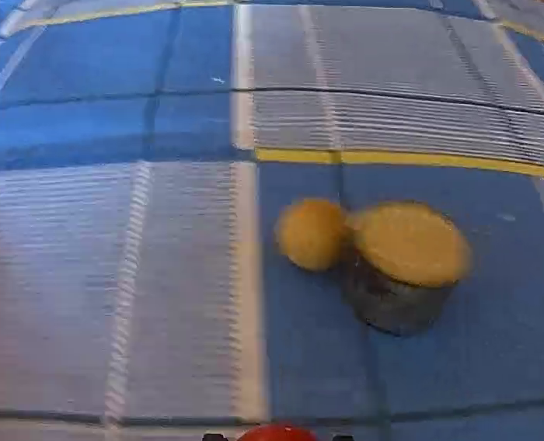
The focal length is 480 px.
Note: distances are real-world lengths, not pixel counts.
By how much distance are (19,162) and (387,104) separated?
0.554 ft

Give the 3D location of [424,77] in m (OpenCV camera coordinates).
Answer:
(0.080, -0.079, 0.239)

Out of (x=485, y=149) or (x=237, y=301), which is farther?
(x=485, y=149)

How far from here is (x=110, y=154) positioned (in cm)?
19.1

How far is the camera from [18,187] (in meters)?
0.179

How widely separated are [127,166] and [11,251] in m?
0.057

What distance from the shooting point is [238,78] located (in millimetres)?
230

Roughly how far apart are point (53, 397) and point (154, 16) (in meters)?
0.239

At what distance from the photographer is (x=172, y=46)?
0.251 m

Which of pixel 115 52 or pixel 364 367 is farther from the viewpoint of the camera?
pixel 115 52

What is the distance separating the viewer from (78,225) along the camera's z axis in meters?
0.167

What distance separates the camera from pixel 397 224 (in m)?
0.140

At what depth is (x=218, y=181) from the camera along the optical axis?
18.3 cm

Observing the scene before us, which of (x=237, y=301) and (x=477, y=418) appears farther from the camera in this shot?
(x=237, y=301)

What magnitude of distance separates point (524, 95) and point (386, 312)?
17.9cm

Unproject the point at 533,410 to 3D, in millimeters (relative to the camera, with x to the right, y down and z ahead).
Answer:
(84, 56, 126)

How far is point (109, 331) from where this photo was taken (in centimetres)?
13.9
